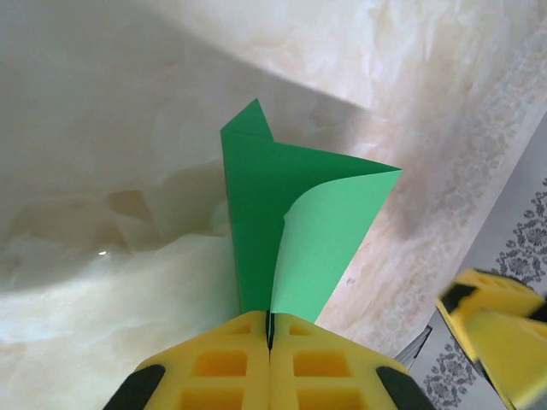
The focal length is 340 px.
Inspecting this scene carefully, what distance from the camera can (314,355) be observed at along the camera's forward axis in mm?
72

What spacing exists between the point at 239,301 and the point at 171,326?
34 millimetres

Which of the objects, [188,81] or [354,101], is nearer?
[188,81]

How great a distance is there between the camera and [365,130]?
6.14 inches

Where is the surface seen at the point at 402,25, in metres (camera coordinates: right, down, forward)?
(0.056, -0.077, 0.139)

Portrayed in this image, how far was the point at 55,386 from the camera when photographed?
0.324 ft

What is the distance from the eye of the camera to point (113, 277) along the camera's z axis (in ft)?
0.31

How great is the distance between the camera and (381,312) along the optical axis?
33.2 cm

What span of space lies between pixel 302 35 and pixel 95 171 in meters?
0.07

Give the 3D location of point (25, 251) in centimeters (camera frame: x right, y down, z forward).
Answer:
(-5.6, 1.0, 7.6)

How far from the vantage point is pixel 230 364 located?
7.3 cm

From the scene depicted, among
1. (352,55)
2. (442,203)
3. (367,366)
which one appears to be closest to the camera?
(367,366)

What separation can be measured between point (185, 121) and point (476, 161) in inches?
13.21

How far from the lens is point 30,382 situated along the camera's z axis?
92mm

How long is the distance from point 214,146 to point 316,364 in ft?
0.21

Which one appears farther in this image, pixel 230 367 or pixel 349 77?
pixel 349 77

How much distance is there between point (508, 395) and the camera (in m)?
0.15

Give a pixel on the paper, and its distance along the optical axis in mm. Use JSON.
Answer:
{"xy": [281, 213], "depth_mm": 106}
